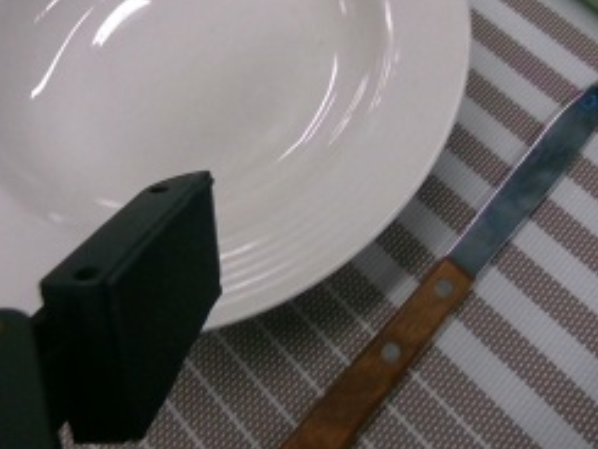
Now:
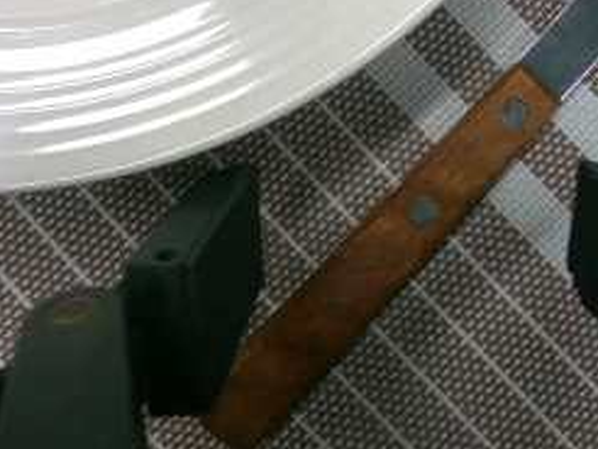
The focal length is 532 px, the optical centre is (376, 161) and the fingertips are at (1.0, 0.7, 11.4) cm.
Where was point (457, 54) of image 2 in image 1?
[411, 252]
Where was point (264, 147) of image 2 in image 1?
[291, 315]
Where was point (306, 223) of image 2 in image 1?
[317, 365]
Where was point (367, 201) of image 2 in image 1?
[357, 349]
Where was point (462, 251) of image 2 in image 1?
[421, 382]
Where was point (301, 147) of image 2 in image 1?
[314, 315]
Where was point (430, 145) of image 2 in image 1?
[396, 310]
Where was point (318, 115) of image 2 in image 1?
[325, 294]
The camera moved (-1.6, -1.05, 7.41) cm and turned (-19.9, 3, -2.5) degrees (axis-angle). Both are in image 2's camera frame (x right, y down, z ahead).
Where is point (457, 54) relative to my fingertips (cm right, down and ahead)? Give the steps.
In image 1: (411, 252)
Lens distortion: small
Without the rotation = (411, 252) rotated by (19.9, -3, 2.5) degrees = (383, 66)
Shift in x = 383 - 457 = -74 px
Pixels from centre = 383 - 376 = 7 px
Depth = (focal length * move right - pixels from centre * move ahead) / shift = (532 * (-1.6) - 7 * 7.41) / (-74) = (-851.2 - 51.87) / (-74) = -903.07 / (-74) = 12.2 cm
Right of the camera = (x - centre x) * depth / focal length = (457 - 376) * 12.2 / 532 = 1.9 cm
Down from the camera = (y - centre y) * depth / focal length = (54 - 161) * 12.2 / 532 = -2.5 cm
From the fingertips = (right, down, depth) - fingertips = (1.9, -2.5, 12.2) - (1.0, 0.7, 11.4) = (0.9, -3.2, 0.8) cm
Between the fingers? no
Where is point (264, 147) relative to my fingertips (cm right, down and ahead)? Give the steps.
In image 1: (291, 315)
Lens distortion: small, but the shift is too small to rely on once the turn is undone
Depth ≈ 11.9 cm
Right of the camera = (x - centre x) * depth / focal length = (264 - 376) * 11.9 / 532 = -2.5 cm
Down from the camera = (y - centre y) * depth / focal length = (147 - 161) * 11.9 / 532 = -0.3 cm
From the fingertips = (right, down, depth) - fingertips = (-2.5, -0.3, 11.9) - (1.0, 0.7, 11.4) = (-3.5, -1.0, 0.5) cm
Between the fingers? maybe
